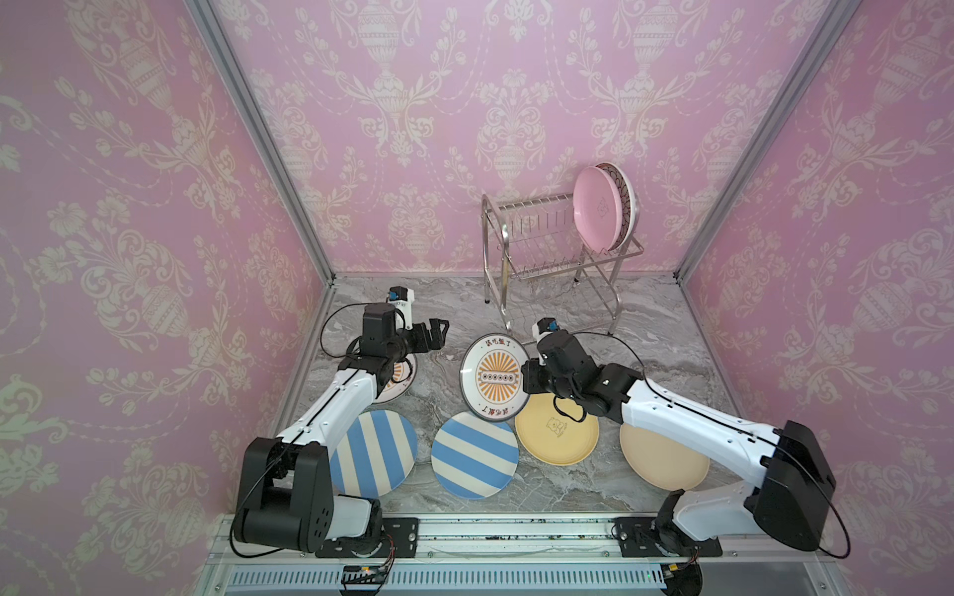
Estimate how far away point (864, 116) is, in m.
0.679
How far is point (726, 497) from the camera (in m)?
0.541
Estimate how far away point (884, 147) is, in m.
0.645
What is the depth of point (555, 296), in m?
1.182
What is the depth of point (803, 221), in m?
0.799
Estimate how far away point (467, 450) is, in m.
0.870
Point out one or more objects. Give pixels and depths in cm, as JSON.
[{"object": "pink plate with bear", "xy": [591, 200], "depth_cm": 88.9}, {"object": "white floral plate, orange rim", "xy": [628, 195], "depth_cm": 76.7}]
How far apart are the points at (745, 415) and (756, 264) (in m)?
0.398
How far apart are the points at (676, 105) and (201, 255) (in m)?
1.074
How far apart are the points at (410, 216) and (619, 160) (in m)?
0.601
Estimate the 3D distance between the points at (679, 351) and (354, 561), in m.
0.953
